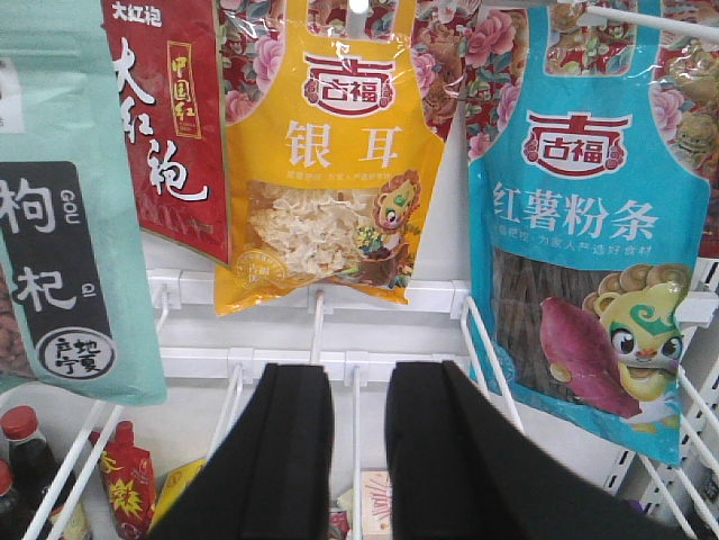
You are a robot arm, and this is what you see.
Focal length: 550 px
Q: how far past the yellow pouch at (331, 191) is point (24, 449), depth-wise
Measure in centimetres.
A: about 13.4 cm
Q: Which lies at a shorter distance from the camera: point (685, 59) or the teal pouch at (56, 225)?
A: the teal pouch at (56, 225)
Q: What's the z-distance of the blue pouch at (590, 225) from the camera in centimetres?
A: about 41.5 cm
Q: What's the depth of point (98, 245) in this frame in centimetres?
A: about 22.1 cm
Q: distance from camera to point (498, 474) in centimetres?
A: about 7.4 cm
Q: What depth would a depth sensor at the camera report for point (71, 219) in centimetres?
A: about 21.4 cm
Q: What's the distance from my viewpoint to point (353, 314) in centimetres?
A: about 58.0 cm
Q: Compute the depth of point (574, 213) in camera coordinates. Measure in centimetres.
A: about 41.9 cm
